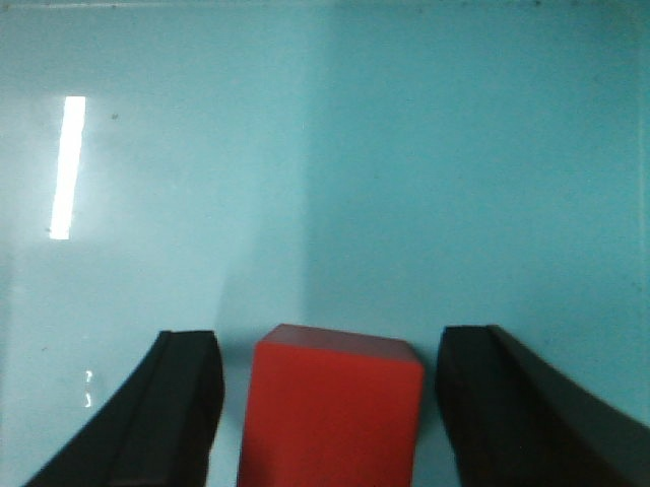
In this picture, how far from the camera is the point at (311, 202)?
14.2 centimeters
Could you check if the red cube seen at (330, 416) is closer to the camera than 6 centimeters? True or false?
false
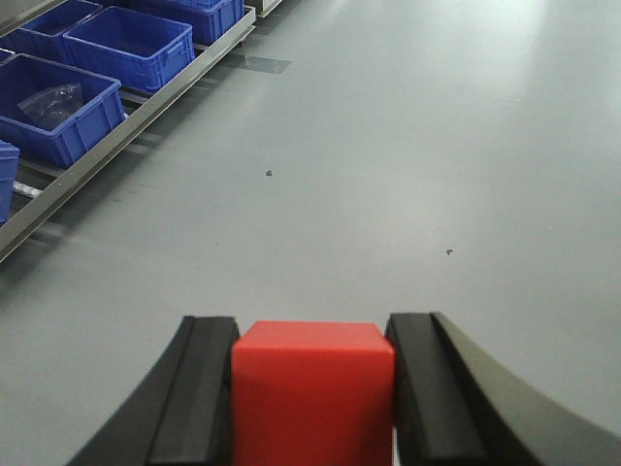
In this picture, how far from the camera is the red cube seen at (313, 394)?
10.6 centimeters
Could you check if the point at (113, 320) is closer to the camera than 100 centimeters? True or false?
false
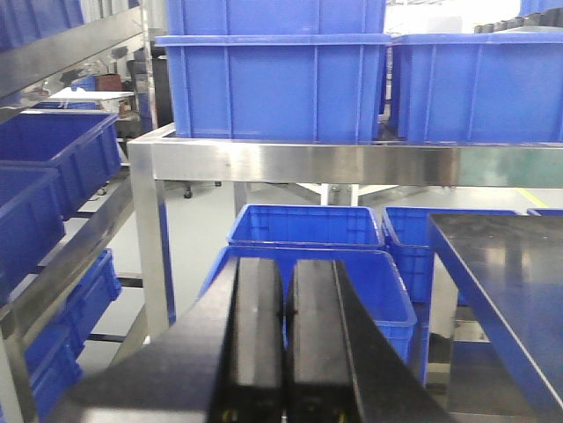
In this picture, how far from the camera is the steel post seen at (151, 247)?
69.9 centimeters
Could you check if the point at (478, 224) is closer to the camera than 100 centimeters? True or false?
true
